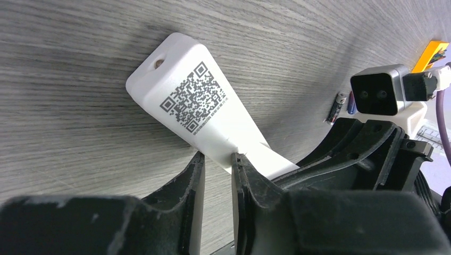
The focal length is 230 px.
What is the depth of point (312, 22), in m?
0.160
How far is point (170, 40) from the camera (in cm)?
9.6
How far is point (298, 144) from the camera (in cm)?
27.4
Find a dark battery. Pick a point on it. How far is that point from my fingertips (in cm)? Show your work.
Where the fingertips would meet: at (220, 156), depth ~ 14.9 cm
Dark battery: at (340, 98), depth ~ 26.4 cm
Forward = object depth - fingertip depth = 26.4 - 14.9 = 11.5 cm
Right of the fingertips ~ 13.6 cm
Down from the fingertips ~ -5.3 cm
Total distance = sqrt(forward**2 + right**2 + down**2) = sqrt(11.5**2 + 13.6**2 + (-5.3)**2) = 18.6 cm
